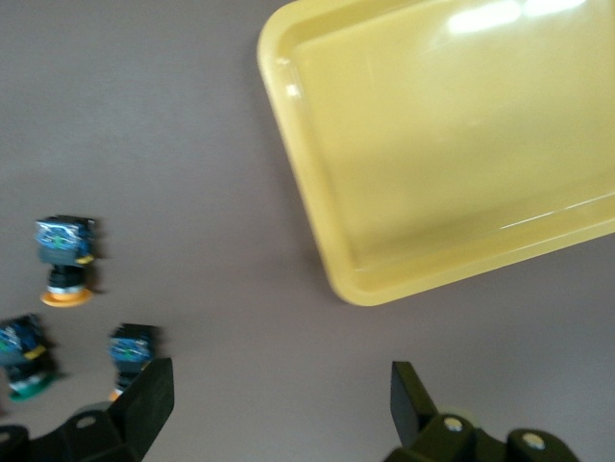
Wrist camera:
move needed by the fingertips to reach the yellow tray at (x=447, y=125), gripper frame right: 13.8 centimeters, up: 13.6 centimeters, forward: 18.9 centimeters
